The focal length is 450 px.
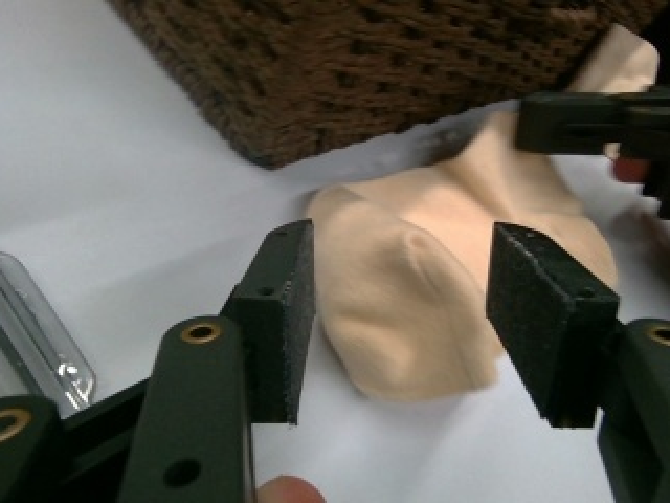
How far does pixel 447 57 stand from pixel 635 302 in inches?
5.91

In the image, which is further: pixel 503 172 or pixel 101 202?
pixel 503 172

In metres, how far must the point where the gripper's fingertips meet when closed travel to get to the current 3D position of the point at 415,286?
0.015

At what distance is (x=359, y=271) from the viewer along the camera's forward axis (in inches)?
5.00

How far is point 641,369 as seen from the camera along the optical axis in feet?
0.198

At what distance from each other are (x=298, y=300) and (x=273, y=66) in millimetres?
83

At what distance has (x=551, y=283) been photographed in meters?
0.076

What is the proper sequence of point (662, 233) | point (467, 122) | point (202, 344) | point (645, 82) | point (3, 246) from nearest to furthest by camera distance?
point (202, 344)
point (3, 246)
point (467, 122)
point (662, 233)
point (645, 82)

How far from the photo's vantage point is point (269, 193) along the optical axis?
0.161 meters

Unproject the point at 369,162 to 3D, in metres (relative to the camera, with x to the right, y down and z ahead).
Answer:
(0.015, -0.038, 0.195)

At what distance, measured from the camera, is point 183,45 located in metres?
0.163

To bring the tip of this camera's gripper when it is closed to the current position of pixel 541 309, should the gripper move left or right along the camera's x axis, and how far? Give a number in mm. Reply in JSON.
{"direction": "right", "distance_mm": 21}

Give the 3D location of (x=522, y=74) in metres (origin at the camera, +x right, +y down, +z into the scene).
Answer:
(0.115, -0.108, 0.271)

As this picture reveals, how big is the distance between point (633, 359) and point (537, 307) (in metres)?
0.020

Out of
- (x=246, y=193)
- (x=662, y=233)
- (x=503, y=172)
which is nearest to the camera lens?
(x=246, y=193)

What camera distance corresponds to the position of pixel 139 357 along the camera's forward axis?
111mm

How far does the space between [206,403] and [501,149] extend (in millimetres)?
180

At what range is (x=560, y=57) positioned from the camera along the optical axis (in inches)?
11.38

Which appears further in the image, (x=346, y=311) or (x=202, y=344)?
(x=346, y=311)

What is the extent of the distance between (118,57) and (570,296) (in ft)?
0.573

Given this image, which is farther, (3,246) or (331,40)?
(331,40)

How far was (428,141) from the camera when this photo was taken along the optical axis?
0.224 metres

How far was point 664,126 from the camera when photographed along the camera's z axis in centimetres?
18.0

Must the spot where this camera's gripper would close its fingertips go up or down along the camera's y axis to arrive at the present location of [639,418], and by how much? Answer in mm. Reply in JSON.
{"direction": "down", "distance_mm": 18}

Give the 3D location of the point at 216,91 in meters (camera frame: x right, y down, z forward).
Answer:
(-0.041, -0.056, 0.159)

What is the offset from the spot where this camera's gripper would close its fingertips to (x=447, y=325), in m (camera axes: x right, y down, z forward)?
(0.015, 0.014, 0.011)

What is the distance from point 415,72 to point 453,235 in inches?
2.74
